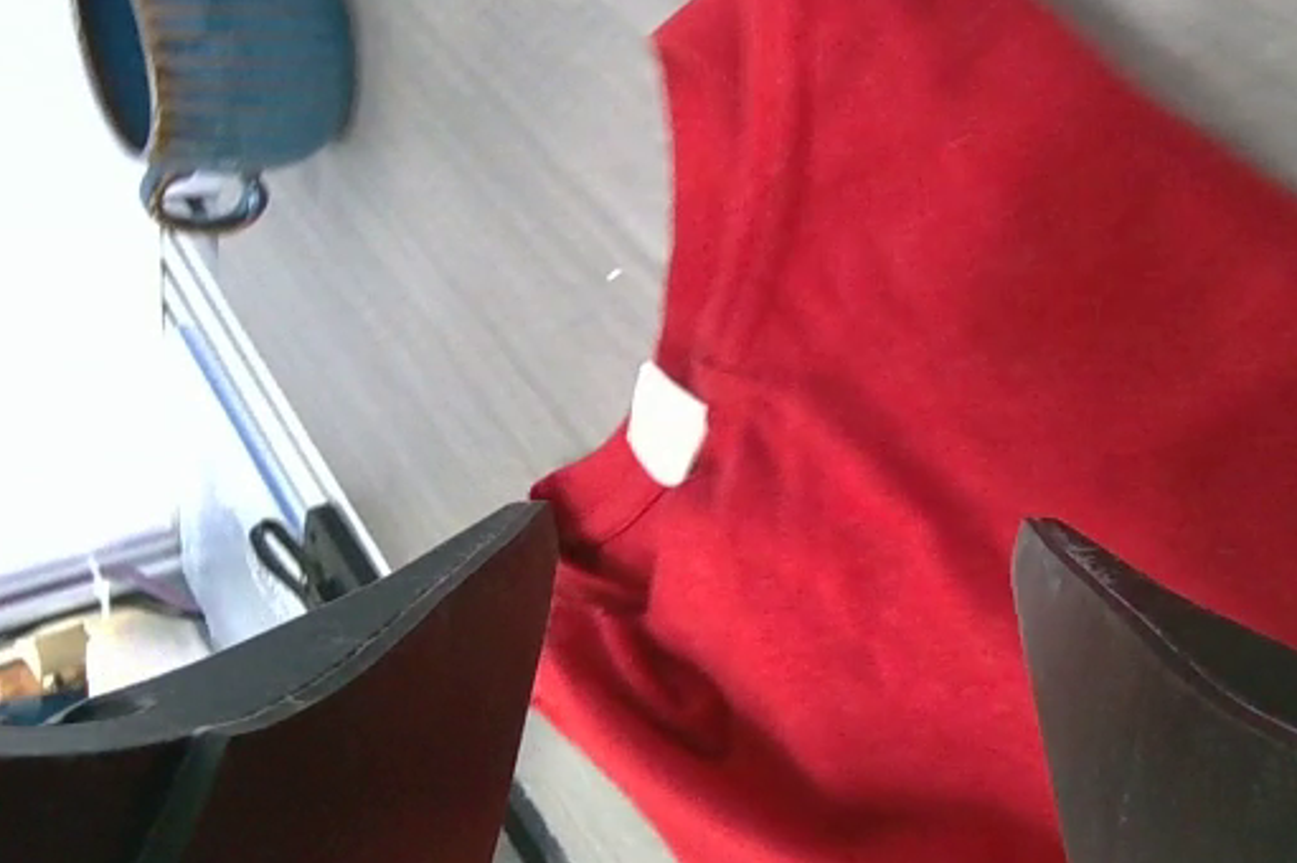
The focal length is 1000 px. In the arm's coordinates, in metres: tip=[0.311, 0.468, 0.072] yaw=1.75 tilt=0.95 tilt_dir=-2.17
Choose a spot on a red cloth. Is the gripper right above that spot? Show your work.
Red cloth: at (983, 295)
Going straight down, the gripper lands at: (954, 465)
Gap right in the picture: about 0.006 m
Gap up in the picture: about 0.031 m
Picture right, in the arm's axes = (cos(yaw), sin(yaw)) = (cos(1.75), sin(1.75)) = (-0.178, 0.984)
Picture up, in the arm's axes = (-sin(yaw), cos(yaw)) = (-0.984, -0.178)
Move = gap right * picture right + gap up * picture up = 0.006 * (-0.178, 0.984) + 0.031 * (-0.984, -0.178) = (-0.032, 0.000) m
Target = tip + move = (0.311, 0.468) + (-0.032, 0.000) = (0.279, 0.468) m
Distance to move = sqrt((-0.032)^2 + 0.000^2) = 0.032 m
Lined up (within 0.02 m)? 0.032 >= 0.02, so no
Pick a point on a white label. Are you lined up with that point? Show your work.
White label: at (668, 425)
Going straight down, the gripper lands at: (954, 465)
Gap right in the picture: about -0.085 m
Gap up in the picture: about -0.011 m (as if seen from straight overhead; perspective puts the point's pixel above the landing spot)
Picture right, in the arm's axes = (cos(yaw), sin(yaw)) = (cos(1.75), sin(1.75)) = (-0.178, 0.984)
Picture up, in the arm's axes = (-sin(yaw), cos(yaw)) = (-0.984, -0.178)
Move = gap right * picture right + gap up * picture up = -0.085 * (-0.178, 0.984) + (-0.011) * (-0.984, -0.178) = (0.026, -0.082) m
Target = tip + move = (0.311, 0.468) + (0.026, -0.082) = (0.337, 0.386) m
Distance to move = sqrt(0.026^2 + (-0.082)^2) = 0.086 m
Lined up (within 0.02 m)? 0.086 >= 0.02, so no
